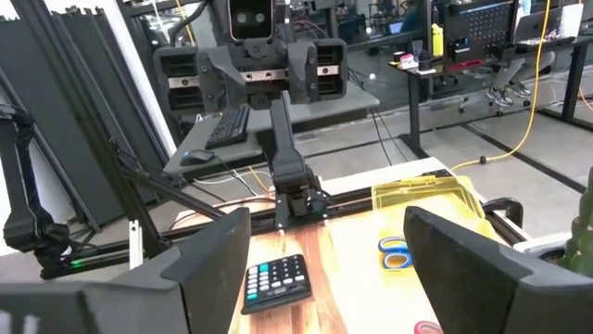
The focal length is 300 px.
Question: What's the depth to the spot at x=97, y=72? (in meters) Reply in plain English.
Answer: The estimated depth of the spot at x=97, y=72 from the camera is 2.654 meters.

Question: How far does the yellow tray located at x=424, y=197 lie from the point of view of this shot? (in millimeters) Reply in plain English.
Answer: From the viewpoint of this photo, the yellow tray located at x=424, y=197 is 704 millimeters away.

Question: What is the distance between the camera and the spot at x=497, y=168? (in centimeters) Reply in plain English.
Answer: The spot at x=497, y=168 lies at roughly 228.8 centimeters from the camera.

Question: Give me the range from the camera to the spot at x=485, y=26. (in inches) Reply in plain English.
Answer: The z-distance from the camera to the spot at x=485, y=26 is 79.5 inches.

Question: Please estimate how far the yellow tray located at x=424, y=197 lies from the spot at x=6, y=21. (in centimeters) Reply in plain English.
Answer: The direct distance between the yellow tray located at x=424, y=197 and the spot at x=6, y=21 works out to 319.3 centimeters.

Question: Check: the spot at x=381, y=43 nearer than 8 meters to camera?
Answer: Yes.

